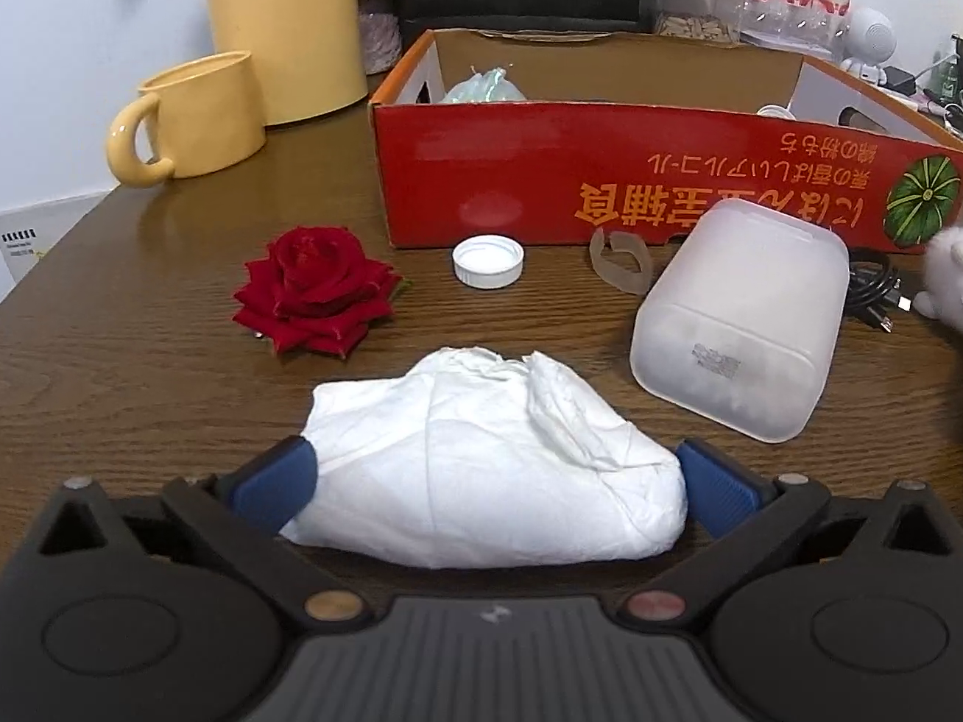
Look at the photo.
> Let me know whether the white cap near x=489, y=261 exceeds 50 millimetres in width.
No
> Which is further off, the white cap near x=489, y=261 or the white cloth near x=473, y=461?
The white cap
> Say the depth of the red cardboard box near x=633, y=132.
Around 21.5 centimetres
